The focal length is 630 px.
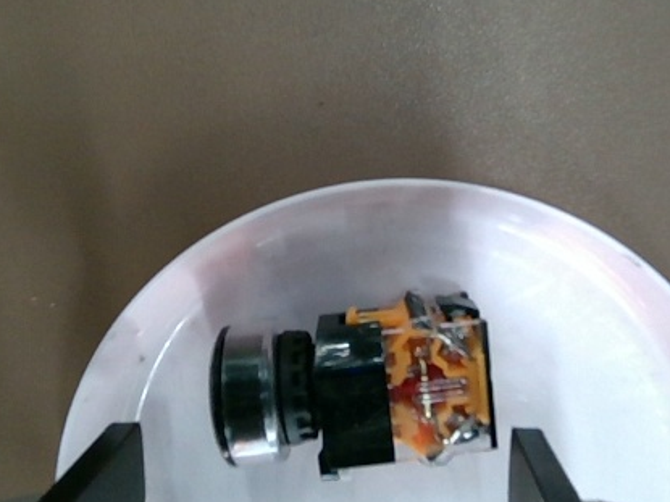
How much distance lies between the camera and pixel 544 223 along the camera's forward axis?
157 millimetres

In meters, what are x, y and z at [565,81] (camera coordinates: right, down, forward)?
(0.062, -0.045, 0.162)

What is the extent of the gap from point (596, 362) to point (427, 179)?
6.8cm

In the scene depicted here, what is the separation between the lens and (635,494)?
17.2cm

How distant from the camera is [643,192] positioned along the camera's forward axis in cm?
16.6

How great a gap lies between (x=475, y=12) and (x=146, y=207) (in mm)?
104

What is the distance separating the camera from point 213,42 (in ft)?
0.546

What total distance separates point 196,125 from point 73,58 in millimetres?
37

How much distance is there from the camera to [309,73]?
0.166 m

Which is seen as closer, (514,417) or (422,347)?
(422,347)

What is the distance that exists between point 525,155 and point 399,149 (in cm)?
3.4

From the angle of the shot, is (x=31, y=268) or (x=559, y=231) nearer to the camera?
(x=559, y=231)

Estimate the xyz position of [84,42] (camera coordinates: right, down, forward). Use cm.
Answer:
(-6.7, -5.6, 16.9)

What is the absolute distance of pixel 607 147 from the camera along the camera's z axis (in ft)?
0.538

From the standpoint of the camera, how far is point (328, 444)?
14.6cm

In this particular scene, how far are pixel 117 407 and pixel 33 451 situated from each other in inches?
1.58

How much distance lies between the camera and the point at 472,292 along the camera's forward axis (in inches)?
6.47

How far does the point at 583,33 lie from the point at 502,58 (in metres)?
0.022

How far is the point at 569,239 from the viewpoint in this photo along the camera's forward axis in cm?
15.7

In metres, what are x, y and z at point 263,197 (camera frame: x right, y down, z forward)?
(-0.019, -0.015, 0.174)
